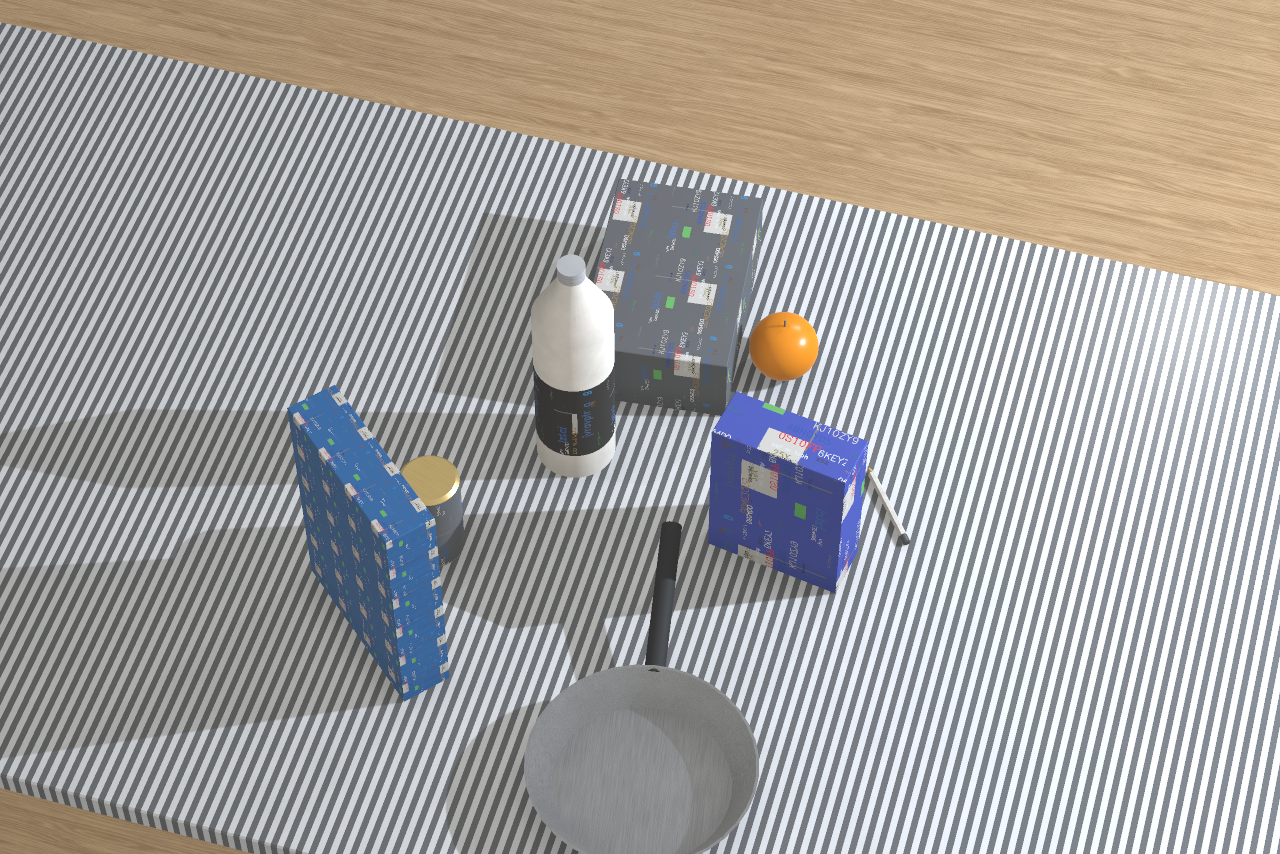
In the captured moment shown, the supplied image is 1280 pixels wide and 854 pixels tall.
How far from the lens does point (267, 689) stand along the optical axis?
126.88 inches

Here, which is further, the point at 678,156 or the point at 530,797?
the point at 678,156

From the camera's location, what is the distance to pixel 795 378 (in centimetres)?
345.0

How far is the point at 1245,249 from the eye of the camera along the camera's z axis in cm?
439.7

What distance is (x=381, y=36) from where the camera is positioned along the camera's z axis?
4655mm

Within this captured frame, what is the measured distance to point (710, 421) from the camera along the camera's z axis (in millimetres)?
3438

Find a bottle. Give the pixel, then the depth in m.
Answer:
(574,372), 3.241 m

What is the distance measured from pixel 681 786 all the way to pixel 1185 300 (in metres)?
0.878

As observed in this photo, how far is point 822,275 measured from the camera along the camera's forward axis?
11.704ft

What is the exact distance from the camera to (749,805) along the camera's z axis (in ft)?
10.124

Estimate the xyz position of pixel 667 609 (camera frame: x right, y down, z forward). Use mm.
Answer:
(29, 192, 3218)

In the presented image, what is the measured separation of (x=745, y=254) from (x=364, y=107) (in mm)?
560

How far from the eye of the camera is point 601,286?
3439 millimetres

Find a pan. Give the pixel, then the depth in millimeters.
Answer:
(643, 750), 3173 millimeters

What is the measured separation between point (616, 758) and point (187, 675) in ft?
1.527

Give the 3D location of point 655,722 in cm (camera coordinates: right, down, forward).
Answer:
(1.6, 30.8, 319.3)

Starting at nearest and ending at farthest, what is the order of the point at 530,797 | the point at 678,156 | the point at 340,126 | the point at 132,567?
the point at 530,797, the point at 132,567, the point at 340,126, the point at 678,156

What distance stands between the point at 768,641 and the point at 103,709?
70.4 centimetres

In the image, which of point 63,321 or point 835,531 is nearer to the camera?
point 835,531
